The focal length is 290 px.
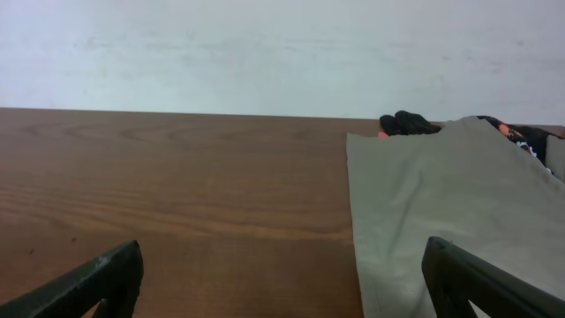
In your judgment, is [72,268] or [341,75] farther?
[341,75]

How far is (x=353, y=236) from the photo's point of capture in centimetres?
32.4

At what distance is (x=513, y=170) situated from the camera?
1.260ft

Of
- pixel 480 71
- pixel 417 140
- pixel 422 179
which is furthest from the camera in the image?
pixel 480 71

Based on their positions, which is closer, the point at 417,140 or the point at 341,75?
the point at 417,140

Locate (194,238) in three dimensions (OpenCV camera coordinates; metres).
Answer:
(-0.096, 0.090, 0.321)

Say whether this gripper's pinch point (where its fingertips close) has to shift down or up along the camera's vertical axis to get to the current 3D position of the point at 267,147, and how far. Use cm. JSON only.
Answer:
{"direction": "up", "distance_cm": 5.2}

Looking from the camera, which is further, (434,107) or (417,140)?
(434,107)

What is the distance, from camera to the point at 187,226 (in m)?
0.34

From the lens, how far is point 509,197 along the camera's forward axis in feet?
1.12

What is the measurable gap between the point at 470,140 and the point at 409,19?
0.23m

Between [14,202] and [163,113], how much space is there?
0.31m

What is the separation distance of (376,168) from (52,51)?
66.7 centimetres

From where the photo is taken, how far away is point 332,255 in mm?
301

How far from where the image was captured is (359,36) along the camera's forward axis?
1.695ft

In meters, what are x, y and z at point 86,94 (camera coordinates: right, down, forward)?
(-0.422, -0.137, 0.619)

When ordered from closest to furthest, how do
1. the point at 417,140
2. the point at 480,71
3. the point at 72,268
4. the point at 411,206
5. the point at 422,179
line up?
the point at 72,268 < the point at 411,206 < the point at 422,179 < the point at 417,140 < the point at 480,71

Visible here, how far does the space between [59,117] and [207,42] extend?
0.36 m

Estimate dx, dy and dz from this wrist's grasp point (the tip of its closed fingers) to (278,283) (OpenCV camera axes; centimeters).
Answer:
(-0.1, 8.5, 17.8)

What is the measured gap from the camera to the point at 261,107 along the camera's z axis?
0.60 m

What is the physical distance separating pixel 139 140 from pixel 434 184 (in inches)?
19.03

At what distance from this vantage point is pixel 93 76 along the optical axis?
595 mm

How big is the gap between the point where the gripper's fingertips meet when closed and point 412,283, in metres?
0.22

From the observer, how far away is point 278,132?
54.6cm

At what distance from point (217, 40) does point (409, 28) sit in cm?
34.8

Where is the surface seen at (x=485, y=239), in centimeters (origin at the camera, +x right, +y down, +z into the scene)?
(20.8, 8.3, 28.8)

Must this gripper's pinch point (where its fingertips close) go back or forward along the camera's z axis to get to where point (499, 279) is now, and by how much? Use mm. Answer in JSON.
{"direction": "back", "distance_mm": 30}
